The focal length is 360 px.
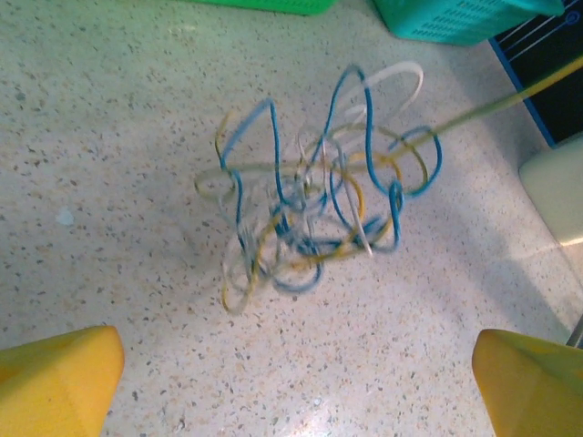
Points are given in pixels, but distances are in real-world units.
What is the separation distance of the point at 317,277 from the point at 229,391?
3.44 inches

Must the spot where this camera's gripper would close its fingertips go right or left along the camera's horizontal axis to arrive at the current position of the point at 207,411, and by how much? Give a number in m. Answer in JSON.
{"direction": "left", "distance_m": 0.044}

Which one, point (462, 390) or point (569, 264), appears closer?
point (462, 390)

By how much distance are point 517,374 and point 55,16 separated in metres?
0.280

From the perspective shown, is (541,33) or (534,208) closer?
(534,208)

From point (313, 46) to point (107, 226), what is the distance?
247 mm

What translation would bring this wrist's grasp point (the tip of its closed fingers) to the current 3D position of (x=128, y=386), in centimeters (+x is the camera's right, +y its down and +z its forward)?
(-7.8, 4.6, 7.4)

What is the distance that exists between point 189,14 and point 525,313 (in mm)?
412

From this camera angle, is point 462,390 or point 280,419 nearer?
point 280,419

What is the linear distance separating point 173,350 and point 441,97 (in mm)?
400

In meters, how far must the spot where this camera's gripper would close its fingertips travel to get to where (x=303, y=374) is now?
0.135

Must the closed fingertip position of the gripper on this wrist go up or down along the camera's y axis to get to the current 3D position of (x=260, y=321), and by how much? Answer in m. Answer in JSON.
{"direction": "down", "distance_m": 0.028}

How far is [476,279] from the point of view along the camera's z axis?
1.099 feet

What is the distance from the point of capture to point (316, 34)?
0.338m

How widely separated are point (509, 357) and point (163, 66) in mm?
247

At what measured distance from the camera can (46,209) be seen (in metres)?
0.175

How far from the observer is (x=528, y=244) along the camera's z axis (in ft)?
1.344

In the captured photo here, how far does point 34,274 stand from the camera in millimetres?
163

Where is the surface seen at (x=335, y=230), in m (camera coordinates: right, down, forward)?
(0.033, 0.010, 0.265)

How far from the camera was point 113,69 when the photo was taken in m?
0.218

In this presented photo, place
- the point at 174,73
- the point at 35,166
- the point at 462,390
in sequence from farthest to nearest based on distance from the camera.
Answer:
the point at 462,390, the point at 174,73, the point at 35,166

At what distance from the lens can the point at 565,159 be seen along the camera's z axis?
1.362 ft

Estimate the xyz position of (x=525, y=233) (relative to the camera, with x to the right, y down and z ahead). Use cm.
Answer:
(27.6, 1.8, 41.4)

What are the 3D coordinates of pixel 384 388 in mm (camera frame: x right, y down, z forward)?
(64, 116, 240)

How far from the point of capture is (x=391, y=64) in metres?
0.388

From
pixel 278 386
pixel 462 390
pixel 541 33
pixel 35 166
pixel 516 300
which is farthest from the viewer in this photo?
pixel 541 33

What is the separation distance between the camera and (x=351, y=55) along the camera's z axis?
13.97 inches
